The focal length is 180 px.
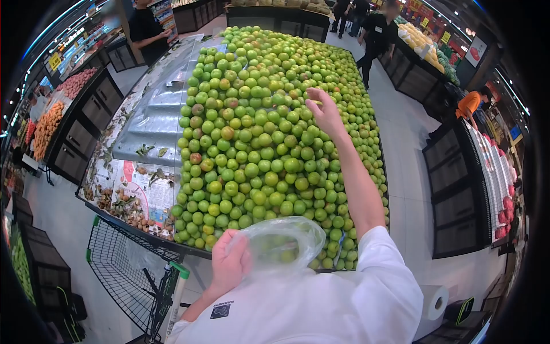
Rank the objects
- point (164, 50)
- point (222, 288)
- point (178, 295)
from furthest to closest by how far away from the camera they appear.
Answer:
1. point (164, 50)
2. point (178, 295)
3. point (222, 288)

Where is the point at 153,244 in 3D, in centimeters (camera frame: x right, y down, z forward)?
(-72.9, 43.8, 89.0)

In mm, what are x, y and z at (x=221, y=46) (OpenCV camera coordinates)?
(-176, -494, 520)

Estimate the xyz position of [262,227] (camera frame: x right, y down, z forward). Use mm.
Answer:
(-9, 90, 301)

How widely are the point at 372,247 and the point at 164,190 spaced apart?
666 millimetres

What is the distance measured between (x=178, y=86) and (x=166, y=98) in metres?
0.067

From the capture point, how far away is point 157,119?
589mm

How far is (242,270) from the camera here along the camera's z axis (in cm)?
29.7

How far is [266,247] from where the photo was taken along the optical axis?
19.81 inches

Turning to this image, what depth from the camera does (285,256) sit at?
450mm

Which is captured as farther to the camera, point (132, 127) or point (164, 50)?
point (164, 50)

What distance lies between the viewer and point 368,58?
6.178 feet

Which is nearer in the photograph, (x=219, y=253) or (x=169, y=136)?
(x=219, y=253)

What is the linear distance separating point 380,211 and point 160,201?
700 mm

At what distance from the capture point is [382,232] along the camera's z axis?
0.287 metres

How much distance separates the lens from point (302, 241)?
1.210ft

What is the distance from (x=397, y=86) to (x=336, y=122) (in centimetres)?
375.9

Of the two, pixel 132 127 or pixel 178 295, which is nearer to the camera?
pixel 178 295

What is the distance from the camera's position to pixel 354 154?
14.23 inches

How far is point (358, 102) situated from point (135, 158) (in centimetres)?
106.9

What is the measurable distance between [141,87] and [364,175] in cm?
133.8

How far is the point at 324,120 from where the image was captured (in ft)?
1.254

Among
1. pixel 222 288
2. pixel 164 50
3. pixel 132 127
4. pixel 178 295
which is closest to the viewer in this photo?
pixel 222 288
